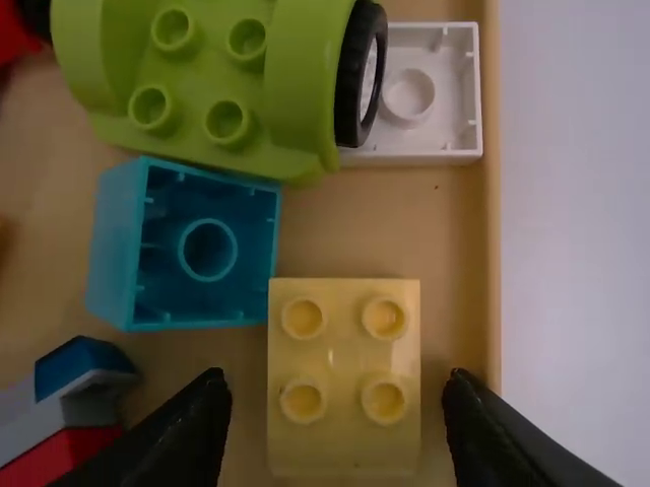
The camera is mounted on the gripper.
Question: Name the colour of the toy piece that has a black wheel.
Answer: Lime green

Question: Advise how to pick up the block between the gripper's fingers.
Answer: Close the fingers evenly on its two opposite flat sides, then lift it straight up.

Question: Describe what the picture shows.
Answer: A gripper's two dark fingers are on either side of a yellow toy block in a tan tray, with other colourful toy bricks and a green wheeled piece nearby.

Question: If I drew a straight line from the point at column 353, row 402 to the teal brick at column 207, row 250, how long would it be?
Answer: Roughly 4.5 cm

